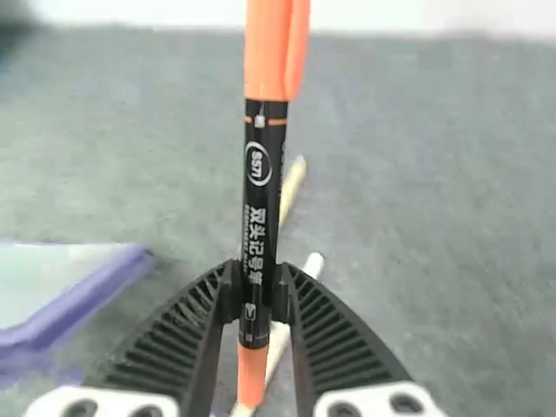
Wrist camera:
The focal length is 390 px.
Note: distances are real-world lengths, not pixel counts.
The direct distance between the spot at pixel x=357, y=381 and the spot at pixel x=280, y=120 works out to 7 cm.
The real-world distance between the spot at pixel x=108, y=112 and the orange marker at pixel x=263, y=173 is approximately 37 cm.
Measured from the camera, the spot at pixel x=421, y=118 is 38 cm away.
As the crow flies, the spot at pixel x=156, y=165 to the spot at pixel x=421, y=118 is 26 cm.
